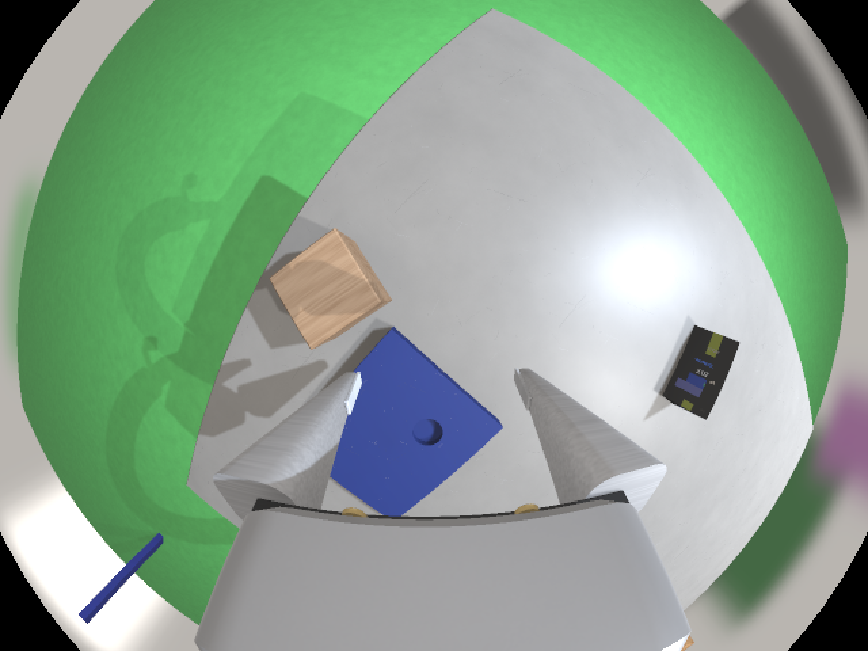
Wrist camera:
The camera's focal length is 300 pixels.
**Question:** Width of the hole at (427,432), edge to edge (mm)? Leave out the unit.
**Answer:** 25

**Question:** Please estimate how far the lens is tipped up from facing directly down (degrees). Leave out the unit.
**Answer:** 6

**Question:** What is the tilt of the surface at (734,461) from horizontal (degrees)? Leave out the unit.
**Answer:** 0

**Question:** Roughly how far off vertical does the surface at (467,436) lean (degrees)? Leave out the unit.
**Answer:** 90

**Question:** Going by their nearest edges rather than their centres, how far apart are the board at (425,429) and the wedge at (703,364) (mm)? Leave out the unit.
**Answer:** 189

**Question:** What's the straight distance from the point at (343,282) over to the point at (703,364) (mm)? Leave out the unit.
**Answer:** 346

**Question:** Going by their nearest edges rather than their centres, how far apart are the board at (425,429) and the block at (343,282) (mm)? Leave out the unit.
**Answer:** 18

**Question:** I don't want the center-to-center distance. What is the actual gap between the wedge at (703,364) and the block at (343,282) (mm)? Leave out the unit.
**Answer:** 295

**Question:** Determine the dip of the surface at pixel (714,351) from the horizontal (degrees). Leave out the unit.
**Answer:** 67

